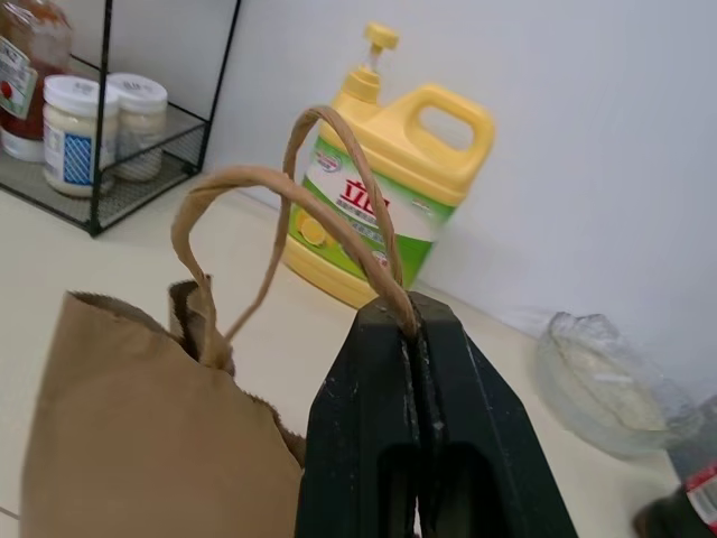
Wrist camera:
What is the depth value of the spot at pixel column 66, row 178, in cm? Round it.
approximately 41cm
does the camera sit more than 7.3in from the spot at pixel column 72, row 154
yes
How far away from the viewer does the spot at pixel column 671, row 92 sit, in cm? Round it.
approximately 43cm
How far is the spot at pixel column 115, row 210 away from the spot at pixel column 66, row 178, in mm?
approximately 50mm
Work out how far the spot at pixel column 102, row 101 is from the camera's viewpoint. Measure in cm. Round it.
approximately 33cm
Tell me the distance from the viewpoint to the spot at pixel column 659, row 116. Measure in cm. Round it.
approximately 44cm
